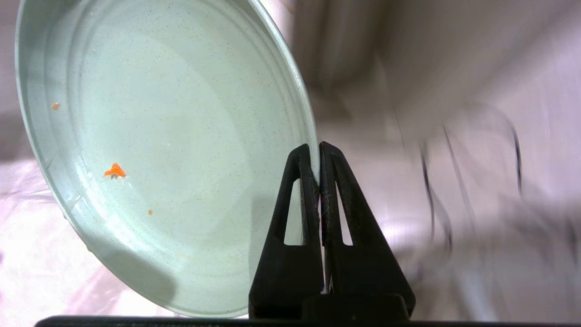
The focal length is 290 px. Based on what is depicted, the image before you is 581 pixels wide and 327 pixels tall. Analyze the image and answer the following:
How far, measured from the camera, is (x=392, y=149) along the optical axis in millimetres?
684

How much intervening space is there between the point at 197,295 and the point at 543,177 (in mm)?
805

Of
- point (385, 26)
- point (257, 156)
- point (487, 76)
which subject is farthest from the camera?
point (385, 26)

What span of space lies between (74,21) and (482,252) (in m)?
0.734

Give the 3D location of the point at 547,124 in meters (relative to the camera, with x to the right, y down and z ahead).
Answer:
(0.639, -0.100, 0.720)

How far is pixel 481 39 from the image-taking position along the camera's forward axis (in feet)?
1.333

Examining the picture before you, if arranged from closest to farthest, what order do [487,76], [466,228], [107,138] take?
1. [107,138]
2. [487,76]
3. [466,228]

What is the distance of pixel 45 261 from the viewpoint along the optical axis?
0.584 meters

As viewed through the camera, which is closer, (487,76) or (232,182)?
(232,182)

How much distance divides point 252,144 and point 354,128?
567 mm

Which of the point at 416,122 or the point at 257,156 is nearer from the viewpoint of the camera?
the point at 257,156

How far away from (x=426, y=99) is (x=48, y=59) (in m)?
0.564

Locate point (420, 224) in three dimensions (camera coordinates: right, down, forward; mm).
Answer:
(277, 128, 624)

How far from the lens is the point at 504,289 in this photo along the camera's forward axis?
582 millimetres

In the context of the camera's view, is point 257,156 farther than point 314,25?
No

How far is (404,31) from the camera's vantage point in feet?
1.838

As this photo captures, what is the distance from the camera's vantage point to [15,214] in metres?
0.616

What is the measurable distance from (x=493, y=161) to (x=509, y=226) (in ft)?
0.492

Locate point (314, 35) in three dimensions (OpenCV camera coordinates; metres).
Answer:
(0.044, -0.249, 0.561)

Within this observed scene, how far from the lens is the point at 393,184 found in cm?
65.5

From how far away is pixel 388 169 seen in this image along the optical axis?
0.668m

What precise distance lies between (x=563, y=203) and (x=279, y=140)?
2.606 feet

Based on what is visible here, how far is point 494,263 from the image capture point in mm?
598
